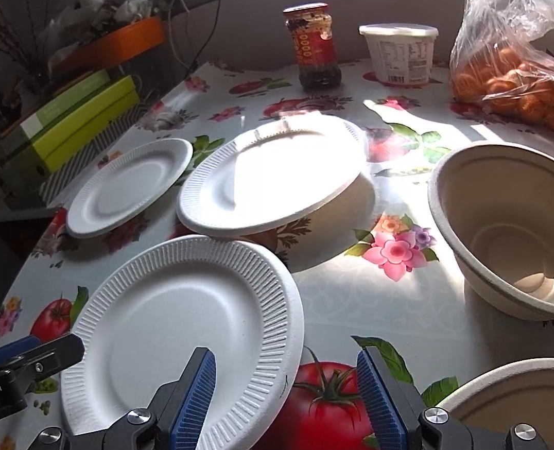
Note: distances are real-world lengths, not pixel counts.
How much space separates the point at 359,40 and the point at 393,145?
0.414 meters

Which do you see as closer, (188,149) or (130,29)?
(188,149)

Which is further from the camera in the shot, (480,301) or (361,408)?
(480,301)

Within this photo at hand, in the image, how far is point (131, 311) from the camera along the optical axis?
0.205 meters

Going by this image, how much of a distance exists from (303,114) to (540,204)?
294 mm

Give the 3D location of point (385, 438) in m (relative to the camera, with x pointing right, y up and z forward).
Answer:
(0.032, -0.060, 0.071)

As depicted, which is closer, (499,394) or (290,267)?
(499,394)

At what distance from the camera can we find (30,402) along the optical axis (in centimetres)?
16.4

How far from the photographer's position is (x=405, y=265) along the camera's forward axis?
179mm

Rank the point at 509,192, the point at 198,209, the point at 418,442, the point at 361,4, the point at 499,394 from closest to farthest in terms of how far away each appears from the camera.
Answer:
the point at 418,442 < the point at 499,394 < the point at 509,192 < the point at 198,209 < the point at 361,4

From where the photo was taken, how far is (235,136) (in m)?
0.378

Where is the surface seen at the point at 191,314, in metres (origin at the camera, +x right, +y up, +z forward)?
(-0.055, -0.056, 0.191)

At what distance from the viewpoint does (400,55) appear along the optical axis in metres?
0.373

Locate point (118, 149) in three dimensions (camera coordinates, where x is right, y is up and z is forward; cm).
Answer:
(-23.6, 12.1, 42.4)

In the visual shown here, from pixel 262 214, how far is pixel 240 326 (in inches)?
3.62

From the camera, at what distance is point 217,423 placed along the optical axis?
0.127 m

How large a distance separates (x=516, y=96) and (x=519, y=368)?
1.129ft

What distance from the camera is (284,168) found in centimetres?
28.4

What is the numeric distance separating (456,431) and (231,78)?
0.678 meters

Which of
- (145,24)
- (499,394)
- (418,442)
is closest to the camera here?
(418,442)

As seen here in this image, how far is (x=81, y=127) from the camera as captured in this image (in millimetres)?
491

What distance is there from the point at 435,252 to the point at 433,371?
7.9 centimetres

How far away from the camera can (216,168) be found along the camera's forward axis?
1.032 ft
